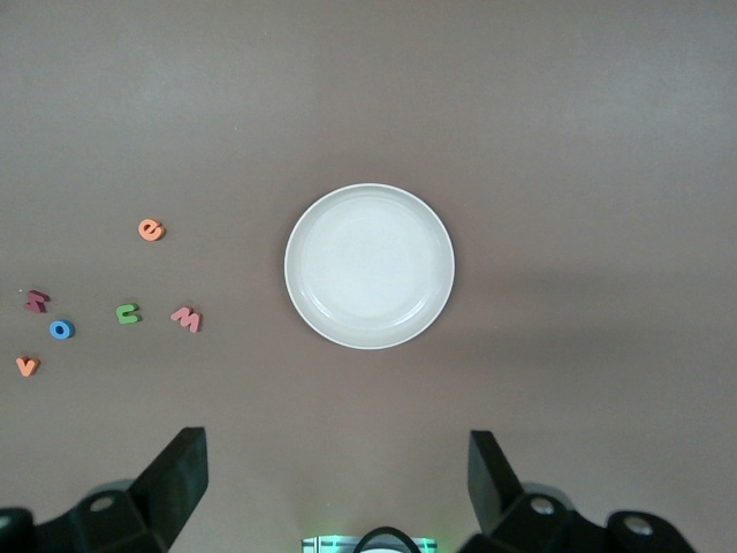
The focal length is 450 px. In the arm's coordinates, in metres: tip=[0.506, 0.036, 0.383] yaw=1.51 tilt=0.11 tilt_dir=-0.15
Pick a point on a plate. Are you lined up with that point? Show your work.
Plate: pixel (370, 262)
Going straight down, the gripper lands at: (362, 257)
Gap right in the image ≈ 0.009 m
Gap up in the image ≈ -0.006 m
Image right, in the arm's axes = (cos(yaw), sin(yaw)) = (cos(1.51), sin(1.51)) = (0.061, 0.998)
Image up, in the arm's axes = (-sin(yaw), cos(yaw)) = (-0.998, 0.061)
Move = gap right * image right + gap up * image up = 0.009 * (0.061, 0.998) + (-0.006) * (-0.998, 0.061) = (0.007, 0.009) m
Goal = tip + move = (0.506, 0.036) + (0.007, 0.009) = (0.513, 0.045) m
Distance to move = sqrt(0.007^2 + 0.009^2) = 0.011 m
Lined up (within 0.02 m)? 0.011 < 0.02, so yes
